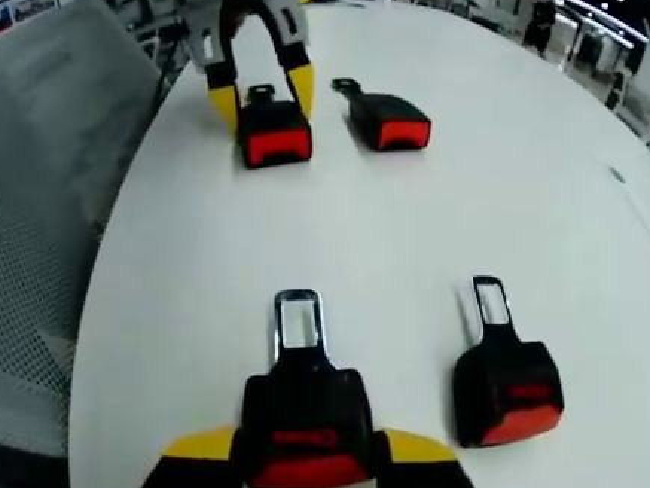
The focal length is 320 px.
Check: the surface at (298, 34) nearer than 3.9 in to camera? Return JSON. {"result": false}
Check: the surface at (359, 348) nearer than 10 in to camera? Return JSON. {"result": true}
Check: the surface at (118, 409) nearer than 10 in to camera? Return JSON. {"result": true}
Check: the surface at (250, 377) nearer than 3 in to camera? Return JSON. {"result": false}
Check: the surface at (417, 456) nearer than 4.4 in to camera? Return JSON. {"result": true}
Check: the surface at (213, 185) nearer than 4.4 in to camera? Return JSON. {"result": false}
